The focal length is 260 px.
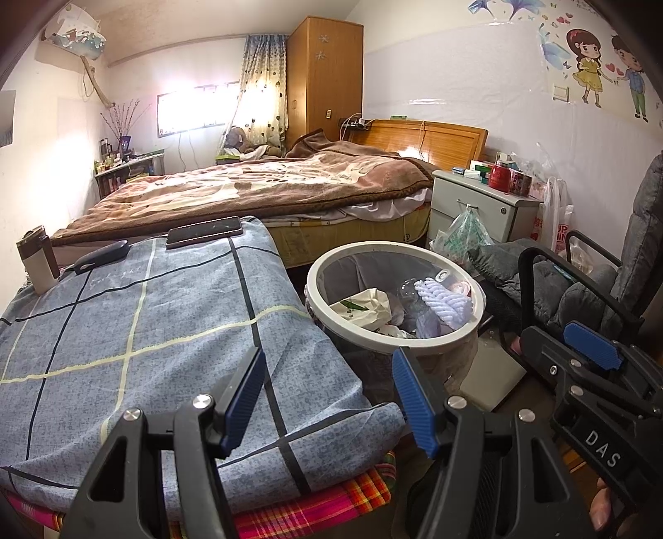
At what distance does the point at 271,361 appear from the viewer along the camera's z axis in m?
0.215

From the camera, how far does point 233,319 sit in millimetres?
266

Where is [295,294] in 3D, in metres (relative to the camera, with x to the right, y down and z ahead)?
(-0.041, 0.011, 0.320)

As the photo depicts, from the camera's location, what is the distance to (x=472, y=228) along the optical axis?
777 millimetres

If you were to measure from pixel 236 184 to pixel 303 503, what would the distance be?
47.30 inches

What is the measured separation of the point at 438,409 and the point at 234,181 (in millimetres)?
1436

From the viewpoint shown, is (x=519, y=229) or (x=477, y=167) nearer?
(x=519, y=229)

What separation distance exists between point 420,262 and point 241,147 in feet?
8.480

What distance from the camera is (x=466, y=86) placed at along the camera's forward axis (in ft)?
3.218

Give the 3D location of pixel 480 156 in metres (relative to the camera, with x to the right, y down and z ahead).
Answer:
(0.777, -0.661, 1.007)

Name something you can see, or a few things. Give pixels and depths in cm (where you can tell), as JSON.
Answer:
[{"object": "white foam net sleeve", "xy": [446, 297]}, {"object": "crumpled white paper bag", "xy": [365, 305], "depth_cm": 33.2}, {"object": "phone", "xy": [205, 232], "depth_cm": 44.9}, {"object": "round white-rimmed trash bin", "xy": [348, 328], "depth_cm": 25.2}, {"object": "small carton", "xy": [37, 261]}, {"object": "bed", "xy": [257, 191], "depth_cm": 96.2}]

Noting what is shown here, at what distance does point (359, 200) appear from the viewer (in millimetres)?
920

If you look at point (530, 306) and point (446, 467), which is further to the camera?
point (530, 306)

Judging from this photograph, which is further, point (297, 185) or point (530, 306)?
point (297, 185)

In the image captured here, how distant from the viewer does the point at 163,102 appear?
177.6 cm

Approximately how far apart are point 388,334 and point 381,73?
7.509 ft

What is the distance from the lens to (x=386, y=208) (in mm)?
947

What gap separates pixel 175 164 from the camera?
223.1 cm
